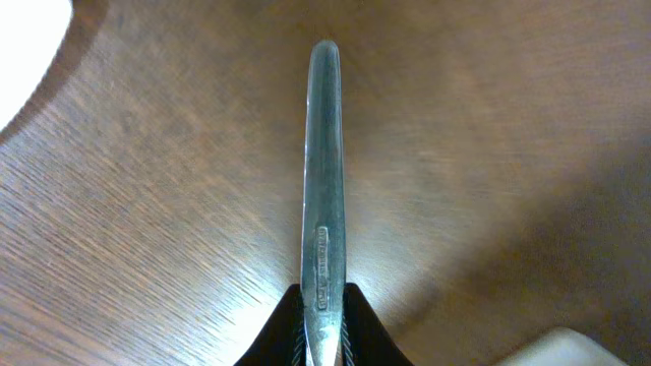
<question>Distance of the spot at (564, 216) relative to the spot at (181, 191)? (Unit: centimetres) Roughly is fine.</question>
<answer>Around 14 centimetres, point to point.</answer>
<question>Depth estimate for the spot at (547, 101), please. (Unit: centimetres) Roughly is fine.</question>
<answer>The camera is 11 centimetres from the spot at (547, 101).</answer>
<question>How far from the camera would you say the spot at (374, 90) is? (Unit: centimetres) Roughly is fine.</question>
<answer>10 centimetres or so.</answer>
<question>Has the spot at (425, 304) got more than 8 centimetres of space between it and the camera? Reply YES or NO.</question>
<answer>YES</answer>
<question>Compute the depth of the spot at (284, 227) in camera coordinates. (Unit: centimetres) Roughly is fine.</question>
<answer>It's about 12 centimetres away.</answer>
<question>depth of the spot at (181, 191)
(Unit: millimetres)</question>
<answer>Around 111 millimetres.</answer>
